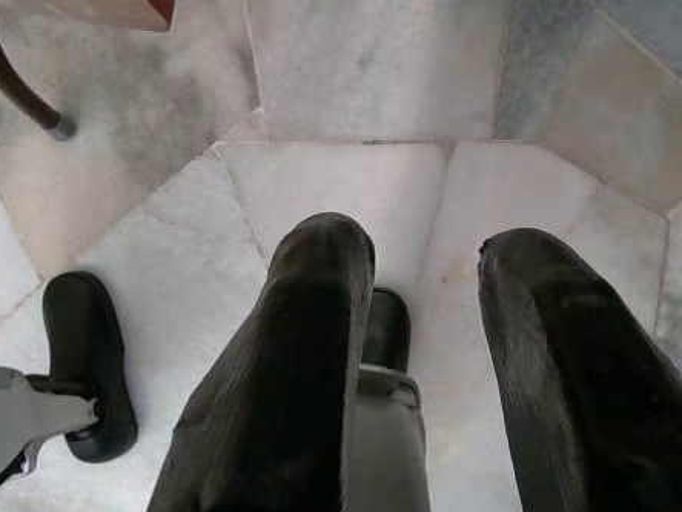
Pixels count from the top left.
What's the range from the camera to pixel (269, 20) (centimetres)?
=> 64.7 centimetres.
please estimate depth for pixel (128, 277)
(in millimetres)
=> 678 millimetres.
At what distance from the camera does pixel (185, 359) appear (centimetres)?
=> 67.7 centimetres.
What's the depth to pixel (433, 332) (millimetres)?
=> 648 millimetres.
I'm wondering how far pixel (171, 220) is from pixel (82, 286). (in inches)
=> 4.4 inches.
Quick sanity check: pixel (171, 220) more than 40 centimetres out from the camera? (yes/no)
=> Yes.
